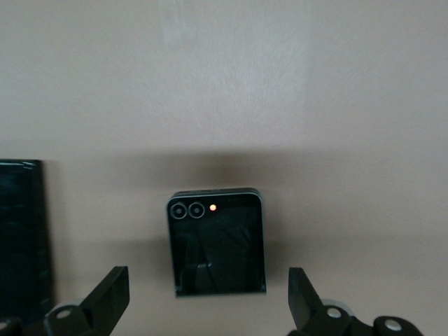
pointing at the slim slab at <21, 238>: required horizontal and vertical move
Use centimeters.
14.9 to the left, 0.6 up
Along the gripper's pointing direction, would the slim slab at <21, 238> lie beyond a 10 centimetres advance? Yes or no?
no
